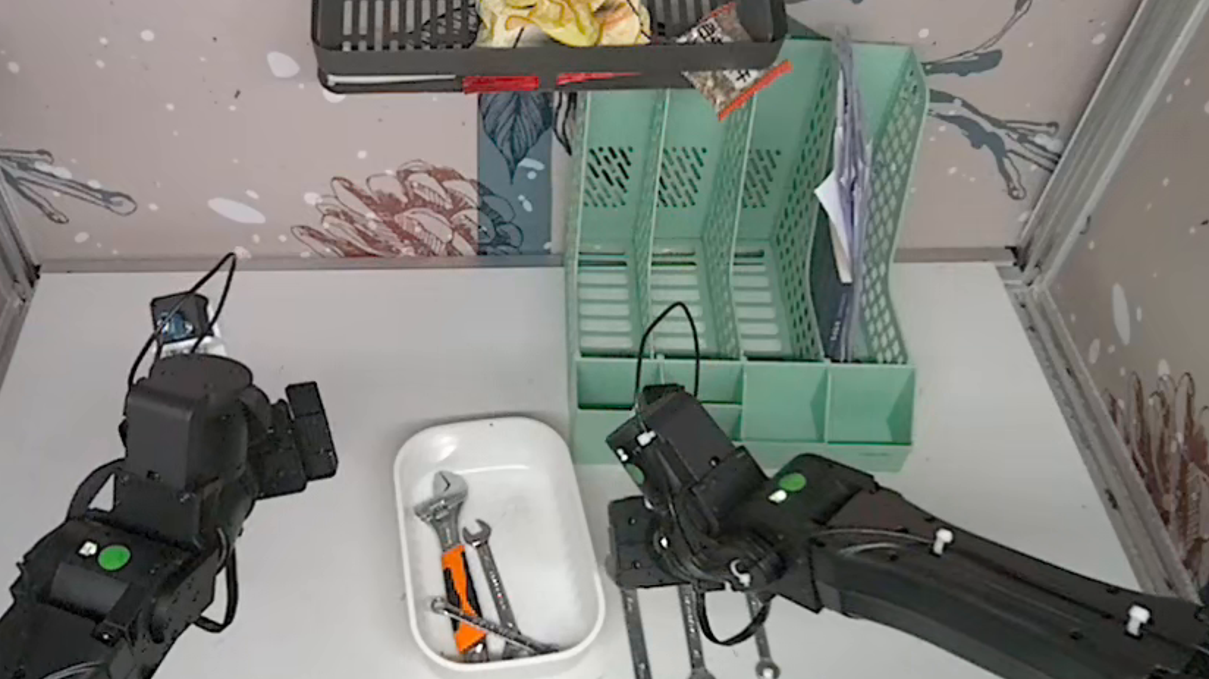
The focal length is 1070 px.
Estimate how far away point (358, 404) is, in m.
1.075
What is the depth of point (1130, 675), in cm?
46.3
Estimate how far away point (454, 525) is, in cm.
100.1
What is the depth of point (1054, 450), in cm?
107.2
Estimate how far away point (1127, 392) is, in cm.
111.5
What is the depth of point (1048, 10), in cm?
107.2
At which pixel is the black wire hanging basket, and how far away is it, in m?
(391, 9), 0.965 m
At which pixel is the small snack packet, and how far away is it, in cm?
(725, 88), 91.5 cm
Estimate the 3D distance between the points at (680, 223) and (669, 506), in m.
0.623
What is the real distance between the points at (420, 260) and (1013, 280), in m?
0.695
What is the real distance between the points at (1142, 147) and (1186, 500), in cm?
36.4
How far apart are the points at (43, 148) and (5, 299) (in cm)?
20.5
